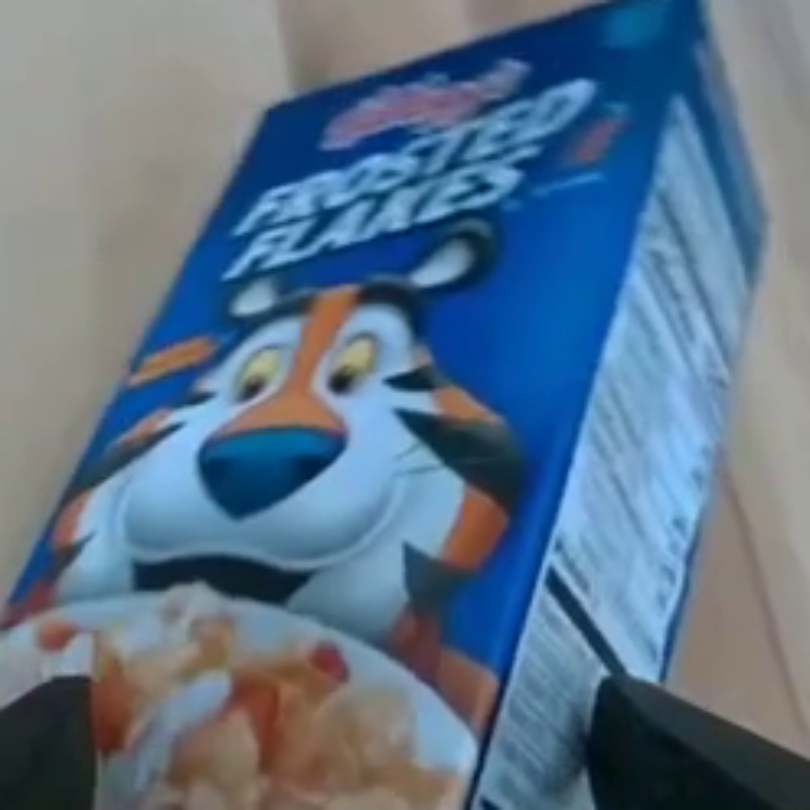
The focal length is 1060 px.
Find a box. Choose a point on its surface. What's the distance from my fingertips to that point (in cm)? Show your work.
Where the fingertips would meet: at (353, 724), depth ≈ 10.9 cm
Box: at (360, 560), depth ≈ 10.7 cm
Forward = object depth - fingertip depth = 10.7 - 10.9 = -0.2 cm
Right of the fingertips ≈ 0.1 cm
Down from the fingertips ≈ -1.7 cm
Total distance = √(forward² + right² + down²) = √((-0.2)² + 0.1² + (-1.7)²) = 1.7 cm
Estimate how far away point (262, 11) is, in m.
0.22
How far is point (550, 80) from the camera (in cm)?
13.6
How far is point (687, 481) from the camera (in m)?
0.13
